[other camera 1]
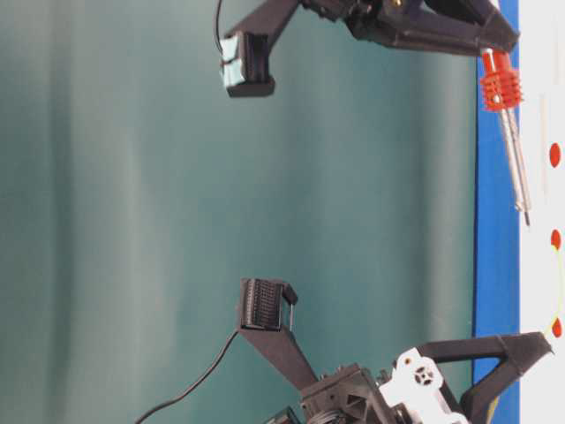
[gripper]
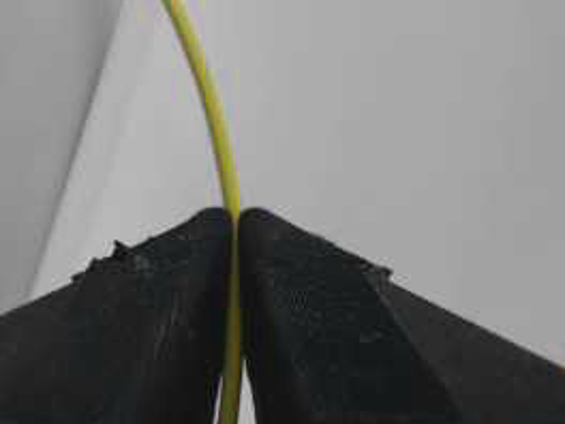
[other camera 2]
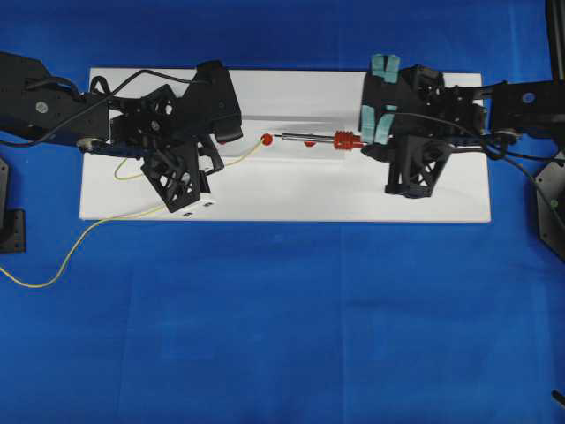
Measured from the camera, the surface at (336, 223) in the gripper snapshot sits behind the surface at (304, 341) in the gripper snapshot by 5.1 inches.
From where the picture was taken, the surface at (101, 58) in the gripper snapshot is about 7.5 inches away.
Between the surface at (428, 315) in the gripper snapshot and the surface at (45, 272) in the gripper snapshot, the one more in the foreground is the surface at (428, 315) in the gripper snapshot.
